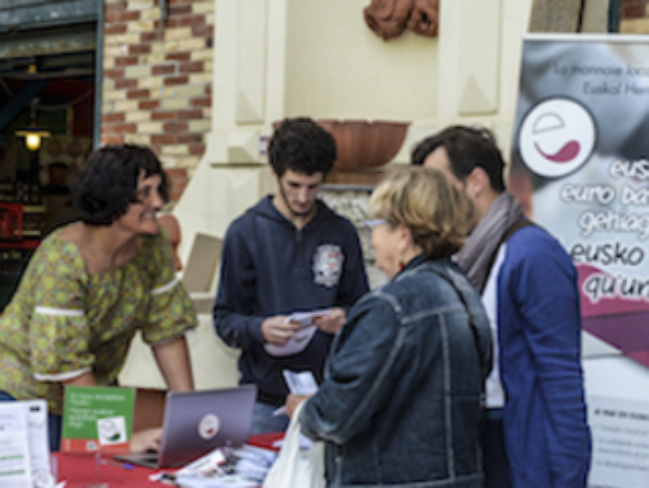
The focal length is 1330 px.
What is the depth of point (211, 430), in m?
3.803
